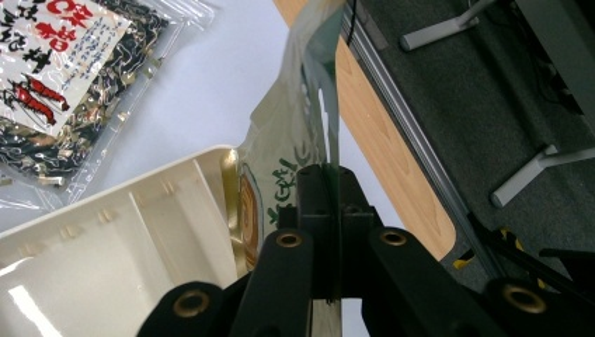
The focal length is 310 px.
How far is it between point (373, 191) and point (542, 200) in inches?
59.63

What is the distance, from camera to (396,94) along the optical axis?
1243 mm

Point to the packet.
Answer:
(298, 141)

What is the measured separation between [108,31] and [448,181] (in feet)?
4.135

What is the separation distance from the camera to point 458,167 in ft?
4.203

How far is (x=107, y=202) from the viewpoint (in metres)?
0.218

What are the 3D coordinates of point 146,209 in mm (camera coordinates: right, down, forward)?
(-125, 34, 252)

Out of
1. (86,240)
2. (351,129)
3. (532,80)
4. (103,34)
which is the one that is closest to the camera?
(86,240)

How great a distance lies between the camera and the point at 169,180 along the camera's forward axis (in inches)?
9.67

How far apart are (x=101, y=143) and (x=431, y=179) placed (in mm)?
1209

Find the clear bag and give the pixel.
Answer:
(63,77)

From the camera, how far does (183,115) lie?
0.927ft

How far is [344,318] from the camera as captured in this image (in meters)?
0.296

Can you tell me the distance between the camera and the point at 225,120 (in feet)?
0.969

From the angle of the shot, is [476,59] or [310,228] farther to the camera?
[476,59]

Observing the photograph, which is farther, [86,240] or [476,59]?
[476,59]

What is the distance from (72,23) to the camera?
9.91 inches

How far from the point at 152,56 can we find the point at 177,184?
118 millimetres

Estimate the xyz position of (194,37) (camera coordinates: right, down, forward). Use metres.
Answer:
(-0.102, -0.130, 0.302)
